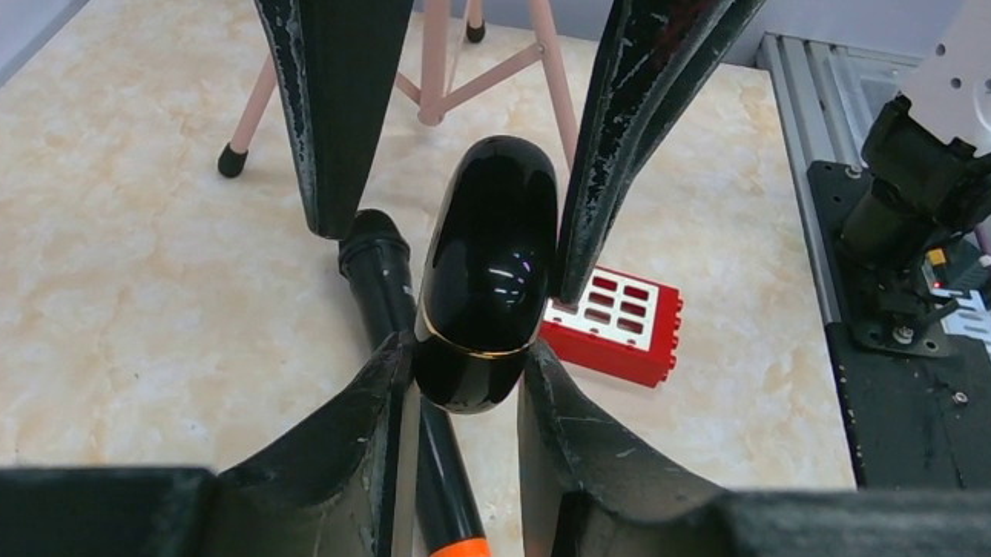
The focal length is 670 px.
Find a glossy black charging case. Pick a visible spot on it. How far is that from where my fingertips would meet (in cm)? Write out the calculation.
Where the fingertips would meet: at (466, 356), depth ≈ 14.9 cm
Glossy black charging case: at (488, 286), depth ≈ 11.3 cm
Ahead = object depth − fingertip depth = 11.3 − 14.9 = -3.6 cm
Right of the fingertips ≈ 0.4 cm
Down from the fingertips ≈ -1.7 cm
Total distance = √(ahead² + right² + down²) = √((-3.6)² + 0.4² + (-1.7)²) = 4.0 cm
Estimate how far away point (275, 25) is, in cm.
11.1
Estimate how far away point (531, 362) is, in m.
0.123
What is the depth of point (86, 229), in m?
0.489
